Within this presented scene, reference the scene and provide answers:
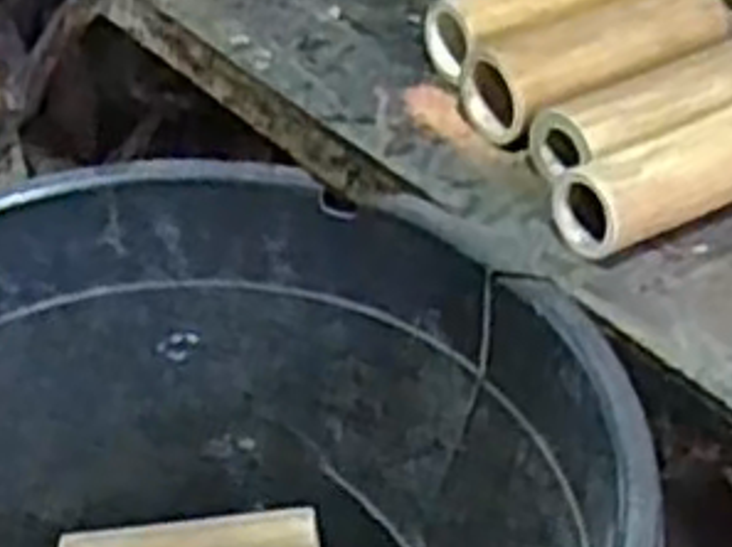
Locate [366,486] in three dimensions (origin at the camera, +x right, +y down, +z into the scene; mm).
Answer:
(0, 145, 966)

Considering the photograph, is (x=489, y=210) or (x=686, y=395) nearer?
(x=686, y=395)

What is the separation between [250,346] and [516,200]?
0.206 m

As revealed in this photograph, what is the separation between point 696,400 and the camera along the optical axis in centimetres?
74.9

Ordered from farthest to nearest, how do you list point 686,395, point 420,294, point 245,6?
point 245,6 → point 420,294 → point 686,395

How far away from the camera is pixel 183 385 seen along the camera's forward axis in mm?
966

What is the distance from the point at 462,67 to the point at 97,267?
265mm

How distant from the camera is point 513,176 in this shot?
88.0 centimetres

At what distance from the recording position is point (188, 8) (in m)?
1.039

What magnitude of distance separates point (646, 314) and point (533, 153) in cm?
14.6

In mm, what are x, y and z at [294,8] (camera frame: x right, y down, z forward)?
(-52, -190, 1035)

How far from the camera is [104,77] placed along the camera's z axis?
4.925 ft

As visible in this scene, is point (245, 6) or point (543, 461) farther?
point (245, 6)

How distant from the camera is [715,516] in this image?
3.375ft

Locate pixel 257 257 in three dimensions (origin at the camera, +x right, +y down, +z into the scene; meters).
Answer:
(-0.068, -0.010, 0.896)

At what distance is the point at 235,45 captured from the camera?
3.284 feet

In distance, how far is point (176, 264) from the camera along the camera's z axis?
907mm

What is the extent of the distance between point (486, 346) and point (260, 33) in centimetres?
31.2

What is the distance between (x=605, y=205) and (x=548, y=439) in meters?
0.133

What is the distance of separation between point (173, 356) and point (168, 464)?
0.122m

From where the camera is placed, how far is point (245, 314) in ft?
3.038

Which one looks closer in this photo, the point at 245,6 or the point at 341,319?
the point at 341,319

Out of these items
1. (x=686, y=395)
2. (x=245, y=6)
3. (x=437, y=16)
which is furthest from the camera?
(x=245, y=6)
